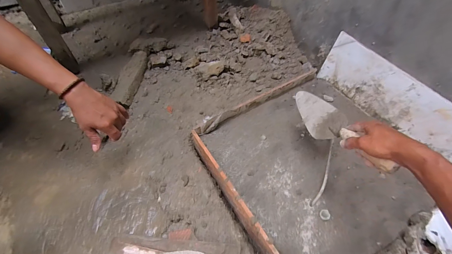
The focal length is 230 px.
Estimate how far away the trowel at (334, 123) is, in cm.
52.2
